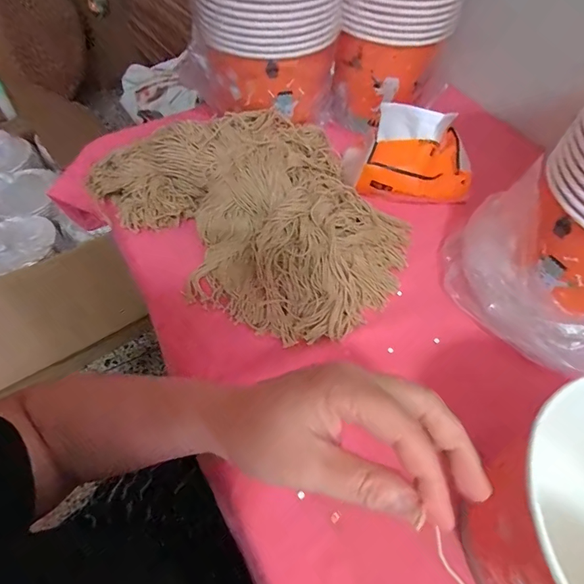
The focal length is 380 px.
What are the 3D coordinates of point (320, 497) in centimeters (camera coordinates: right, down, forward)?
(2.3, 16.2, 30.3)

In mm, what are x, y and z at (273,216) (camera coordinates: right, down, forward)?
(-18, -74, 373)

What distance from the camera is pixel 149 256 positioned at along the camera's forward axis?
1.397 feet

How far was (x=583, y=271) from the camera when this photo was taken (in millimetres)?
325

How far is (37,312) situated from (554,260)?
3.076 ft

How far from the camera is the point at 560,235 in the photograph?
325 mm

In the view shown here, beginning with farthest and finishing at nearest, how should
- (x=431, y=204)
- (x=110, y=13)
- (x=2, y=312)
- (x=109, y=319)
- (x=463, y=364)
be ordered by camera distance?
1. (x=110, y=13)
2. (x=109, y=319)
3. (x=2, y=312)
4. (x=431, y=204)
5. (x=463, y=364)

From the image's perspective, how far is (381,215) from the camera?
45.8 cm

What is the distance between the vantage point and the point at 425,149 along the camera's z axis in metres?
0.43

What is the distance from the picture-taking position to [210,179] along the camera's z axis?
411 mm

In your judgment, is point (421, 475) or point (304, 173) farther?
point (304, 173)

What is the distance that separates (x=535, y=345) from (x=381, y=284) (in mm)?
152

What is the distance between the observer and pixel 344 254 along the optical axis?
0.39m

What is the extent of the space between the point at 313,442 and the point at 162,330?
251 mm

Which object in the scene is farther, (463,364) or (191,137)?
(191,137)

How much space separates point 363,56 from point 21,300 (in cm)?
79.7

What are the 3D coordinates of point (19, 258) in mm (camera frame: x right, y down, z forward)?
(-543, -67, 765)

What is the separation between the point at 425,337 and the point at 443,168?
0.716 feet

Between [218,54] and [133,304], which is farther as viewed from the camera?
[133,304]

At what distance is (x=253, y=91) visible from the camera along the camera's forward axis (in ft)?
1.49

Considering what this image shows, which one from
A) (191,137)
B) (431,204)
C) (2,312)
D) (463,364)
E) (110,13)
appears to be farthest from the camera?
(110,13)

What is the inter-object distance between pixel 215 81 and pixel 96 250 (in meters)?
0.50

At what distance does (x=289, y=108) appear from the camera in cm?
48.4
